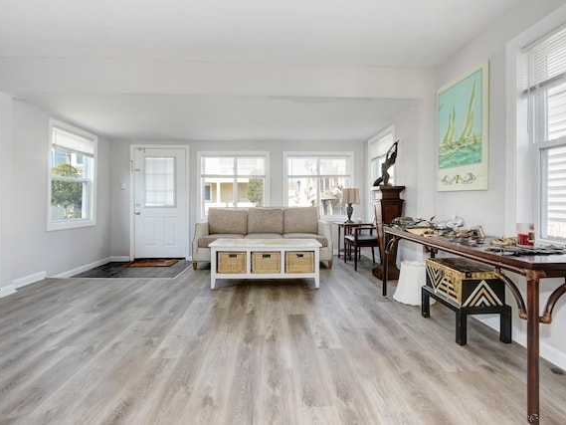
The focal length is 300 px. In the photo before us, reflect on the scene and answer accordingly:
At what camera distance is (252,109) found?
3878 millimetres

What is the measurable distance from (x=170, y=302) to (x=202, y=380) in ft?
4.91

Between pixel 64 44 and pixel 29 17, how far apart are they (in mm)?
389

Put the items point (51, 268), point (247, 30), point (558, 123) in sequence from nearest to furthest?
point (558, 123) < point (247, 30) < point (51, 268)

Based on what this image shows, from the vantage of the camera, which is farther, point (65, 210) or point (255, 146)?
point (255, 146)

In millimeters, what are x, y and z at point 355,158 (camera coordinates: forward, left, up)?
(5723, -1380, 1022)

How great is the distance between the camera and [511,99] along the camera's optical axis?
217cm

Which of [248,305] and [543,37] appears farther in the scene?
[248,305]

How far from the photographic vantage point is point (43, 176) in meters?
3.71

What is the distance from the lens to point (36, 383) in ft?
5.22

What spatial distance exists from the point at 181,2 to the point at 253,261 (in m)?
2.46

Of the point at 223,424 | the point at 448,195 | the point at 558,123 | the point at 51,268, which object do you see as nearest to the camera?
the point at 223,424

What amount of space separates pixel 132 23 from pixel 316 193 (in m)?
4.05

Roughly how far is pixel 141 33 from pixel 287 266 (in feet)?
8.67

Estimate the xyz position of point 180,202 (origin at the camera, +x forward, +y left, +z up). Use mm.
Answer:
(5507, 1887, 183)

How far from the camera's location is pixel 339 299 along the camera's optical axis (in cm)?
306

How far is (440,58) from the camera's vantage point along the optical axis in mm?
2992

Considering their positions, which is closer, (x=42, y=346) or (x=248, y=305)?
(x=42, y=346)

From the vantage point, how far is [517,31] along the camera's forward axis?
214 cm

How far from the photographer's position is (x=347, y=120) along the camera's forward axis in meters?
4.36

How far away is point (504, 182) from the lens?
2255mm

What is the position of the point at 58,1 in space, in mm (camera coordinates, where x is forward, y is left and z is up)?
(2143, 1616, 1515)

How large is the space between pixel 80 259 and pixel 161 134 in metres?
2.31
